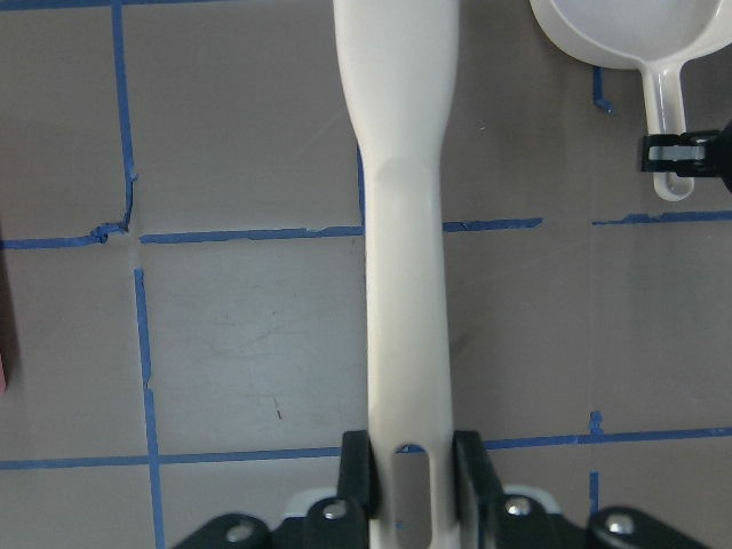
Taking depth into account, the spot at pixel x=599, y=142 and the spot at pixel x=208, y=514 are 22.7 inches apart.
Relative to the camera, the spot at pixel x=208, y=514 sits at a depth of 22.9 inches.
From where the picture was taken, the spot at pixel x=135, y=400 is about 22.3 inches away.
